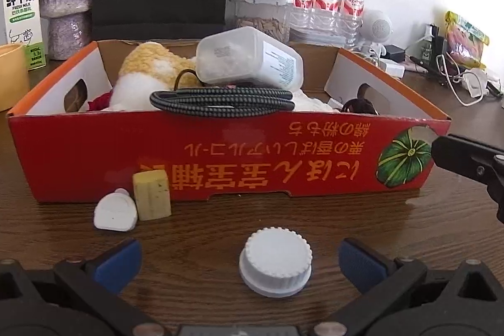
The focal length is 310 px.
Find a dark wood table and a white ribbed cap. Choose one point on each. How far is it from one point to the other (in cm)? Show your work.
Dark wood table: pixel (326, 219), depth ≈ 21.0 cm
White ribbed cap: pixel (276, 267), depth ≈ 15.4 cm
Difference in the image plane ≈ 4.4 cm
Depth difference = 21.0 − 15.4 = 5.6 cm
Straight-line distance = √(difference in the image plane² + depth difference²) = √(4.4² + 5.6²) = 7.1 cm
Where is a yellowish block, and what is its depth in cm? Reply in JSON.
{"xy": [152, 195], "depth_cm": 18.6}
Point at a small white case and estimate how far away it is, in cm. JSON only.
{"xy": [115, 212], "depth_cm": 18.3}
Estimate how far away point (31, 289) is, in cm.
6.6
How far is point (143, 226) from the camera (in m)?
0.191
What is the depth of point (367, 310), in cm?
6.6
